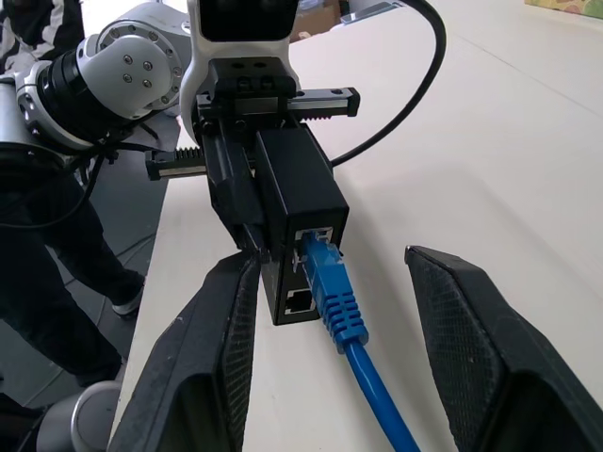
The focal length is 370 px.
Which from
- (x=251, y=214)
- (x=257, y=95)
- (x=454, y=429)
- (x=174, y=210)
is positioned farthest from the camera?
(x=174, y=210)

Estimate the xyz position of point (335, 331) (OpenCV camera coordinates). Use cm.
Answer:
(1.0, 2.6, 9.2)

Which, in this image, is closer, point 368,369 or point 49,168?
point 368,369

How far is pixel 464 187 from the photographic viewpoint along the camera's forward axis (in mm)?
276

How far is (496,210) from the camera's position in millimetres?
253

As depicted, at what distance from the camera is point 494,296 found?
7.0cm

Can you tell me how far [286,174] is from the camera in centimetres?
11.5

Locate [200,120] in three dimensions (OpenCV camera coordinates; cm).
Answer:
(-3.9, -4.2, 14.9)

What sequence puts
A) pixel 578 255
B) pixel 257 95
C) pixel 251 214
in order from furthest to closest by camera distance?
1. pixel 578 255
2. pixel 257 95
3. pixel 251 214

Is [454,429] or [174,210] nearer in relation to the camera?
[454,429]

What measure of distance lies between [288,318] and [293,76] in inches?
4.21

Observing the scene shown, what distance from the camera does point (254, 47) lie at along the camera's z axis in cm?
15.8

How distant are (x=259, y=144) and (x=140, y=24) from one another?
142mm

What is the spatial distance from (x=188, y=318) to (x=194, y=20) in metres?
0.125

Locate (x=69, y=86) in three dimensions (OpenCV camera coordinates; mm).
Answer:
(-140, -86, 226)

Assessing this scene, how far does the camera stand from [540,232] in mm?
233

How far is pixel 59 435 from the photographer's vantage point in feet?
1.058

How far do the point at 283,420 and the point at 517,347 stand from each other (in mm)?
155

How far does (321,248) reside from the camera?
0.108m

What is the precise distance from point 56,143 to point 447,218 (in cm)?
27.4

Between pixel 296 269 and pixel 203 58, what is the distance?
10.1 centimetres

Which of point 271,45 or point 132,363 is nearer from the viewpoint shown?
point 271,45

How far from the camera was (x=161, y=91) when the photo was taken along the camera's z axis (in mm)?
228
